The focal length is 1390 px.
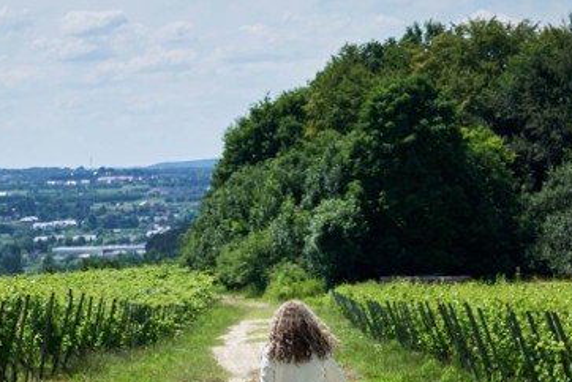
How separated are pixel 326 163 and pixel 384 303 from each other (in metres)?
36.5

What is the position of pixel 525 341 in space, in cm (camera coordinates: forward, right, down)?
(2236, 379, 240)

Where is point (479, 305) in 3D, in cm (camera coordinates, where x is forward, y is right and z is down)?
(2917, 400, 238)

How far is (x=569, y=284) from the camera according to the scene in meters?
38.0

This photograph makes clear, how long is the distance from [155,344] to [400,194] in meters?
32.6

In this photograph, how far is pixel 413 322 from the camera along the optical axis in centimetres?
3432

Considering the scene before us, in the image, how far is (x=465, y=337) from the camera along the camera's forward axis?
2762cm

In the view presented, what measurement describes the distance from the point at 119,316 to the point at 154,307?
842 cm

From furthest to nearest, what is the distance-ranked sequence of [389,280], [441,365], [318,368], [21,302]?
1. [389,280]
2. [441,365]
3. [21,302]
4. [318,368]

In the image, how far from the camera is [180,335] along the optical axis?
4845 centimetres

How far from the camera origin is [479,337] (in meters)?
24.7

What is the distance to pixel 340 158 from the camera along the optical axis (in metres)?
75.4

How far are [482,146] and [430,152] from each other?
20.0ft

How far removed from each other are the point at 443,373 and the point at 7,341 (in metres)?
8.71

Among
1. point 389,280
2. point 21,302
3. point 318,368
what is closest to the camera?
point 318,368

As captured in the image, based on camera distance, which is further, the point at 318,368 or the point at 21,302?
the point at 21,302

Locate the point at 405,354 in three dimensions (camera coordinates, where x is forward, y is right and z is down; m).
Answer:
(33.64, 2.86, 3.94)

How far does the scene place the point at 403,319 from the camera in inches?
1428

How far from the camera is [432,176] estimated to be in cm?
7298

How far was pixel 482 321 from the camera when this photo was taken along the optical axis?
26.2m

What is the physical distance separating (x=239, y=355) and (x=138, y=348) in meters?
2.88

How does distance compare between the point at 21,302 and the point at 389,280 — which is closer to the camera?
the point at 21,302

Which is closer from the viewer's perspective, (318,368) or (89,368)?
(318,368)
